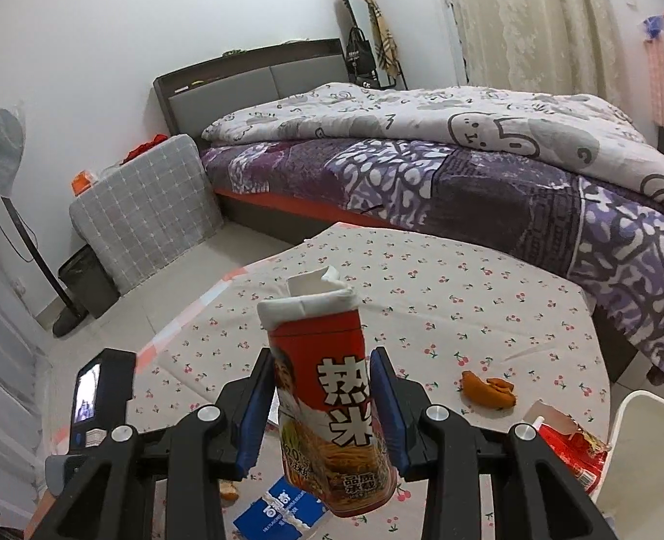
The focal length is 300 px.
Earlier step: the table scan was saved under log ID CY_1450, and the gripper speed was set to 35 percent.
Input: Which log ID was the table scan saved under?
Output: The table scan was saved under log ID CY_1450.
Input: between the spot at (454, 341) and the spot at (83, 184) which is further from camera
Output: The spot at (83, 184).
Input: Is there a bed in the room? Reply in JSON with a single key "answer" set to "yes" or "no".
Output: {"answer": "yes"}
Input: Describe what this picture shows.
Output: A black two-fingered gripper holds a red package with large white Chinese characters over a table covered in a floral cloth, with a bed in a white-walled room behind it.
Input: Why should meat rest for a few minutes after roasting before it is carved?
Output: Resting helps the meat hold on to its juices so it stays moist when cut.
